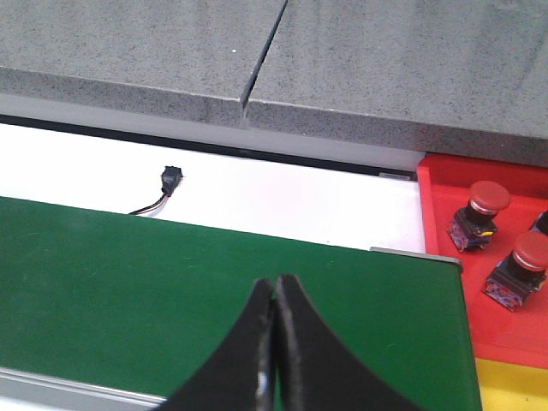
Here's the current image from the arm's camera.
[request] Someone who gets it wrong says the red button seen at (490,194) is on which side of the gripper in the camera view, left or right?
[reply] left
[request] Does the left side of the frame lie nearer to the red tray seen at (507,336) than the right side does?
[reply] no
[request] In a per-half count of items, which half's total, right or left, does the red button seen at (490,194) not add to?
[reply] left
